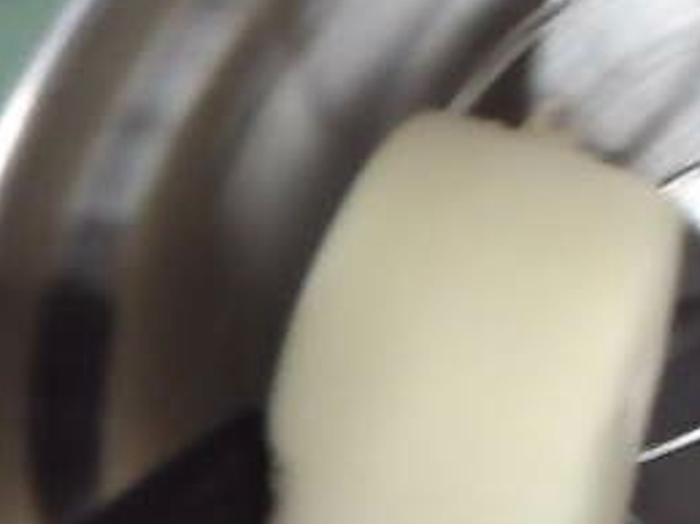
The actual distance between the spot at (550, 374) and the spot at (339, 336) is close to 1.9 centimeters.
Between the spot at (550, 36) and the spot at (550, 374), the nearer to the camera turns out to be the spot at (550, 374).
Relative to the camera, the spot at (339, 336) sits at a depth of 11.2 centimeters.
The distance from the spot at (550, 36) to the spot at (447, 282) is 4.3 centimeters.
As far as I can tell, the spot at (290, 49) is 11.3 centimeters from the camera.
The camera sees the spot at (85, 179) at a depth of 10.3 centimeters.
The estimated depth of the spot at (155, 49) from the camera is 9.8 centimeters.
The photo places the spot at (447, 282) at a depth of 11.1 centimeters.
